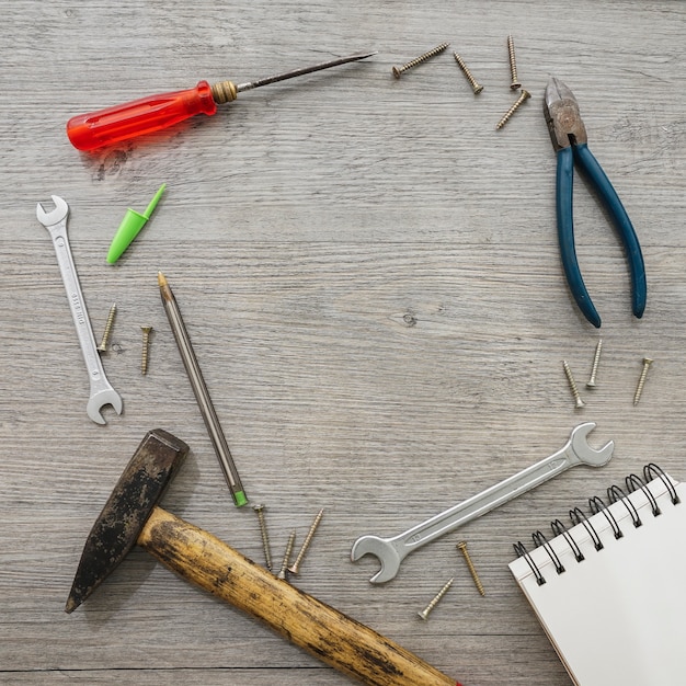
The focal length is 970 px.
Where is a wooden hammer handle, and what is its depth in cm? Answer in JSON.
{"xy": [283, 606], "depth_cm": 54.5}
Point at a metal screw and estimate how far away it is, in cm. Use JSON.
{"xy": [306, 542], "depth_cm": 57.1}
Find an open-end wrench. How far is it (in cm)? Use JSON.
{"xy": [480, 503], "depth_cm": 57.9}
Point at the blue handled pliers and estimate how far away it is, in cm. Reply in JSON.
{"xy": [587, 162], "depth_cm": 58.5}
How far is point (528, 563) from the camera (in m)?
0.567
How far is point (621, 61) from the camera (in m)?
0.607
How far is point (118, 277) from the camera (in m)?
0.578
